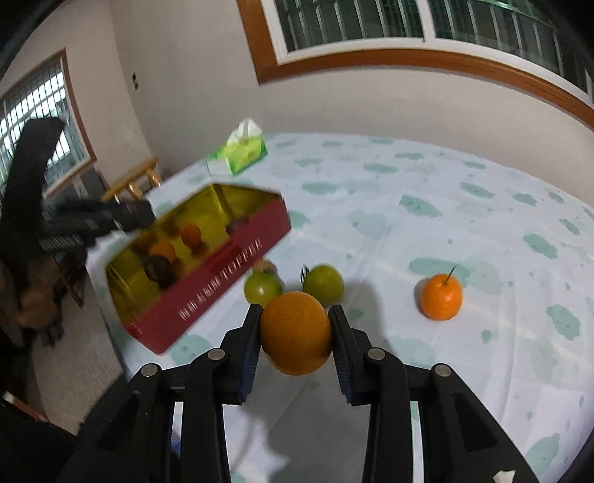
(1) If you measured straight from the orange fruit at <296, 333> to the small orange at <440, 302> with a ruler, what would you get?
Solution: 12.8 cm
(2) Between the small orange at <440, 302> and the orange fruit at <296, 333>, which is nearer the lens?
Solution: The orange fruit
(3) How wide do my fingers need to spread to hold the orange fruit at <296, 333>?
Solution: 3.3 cm
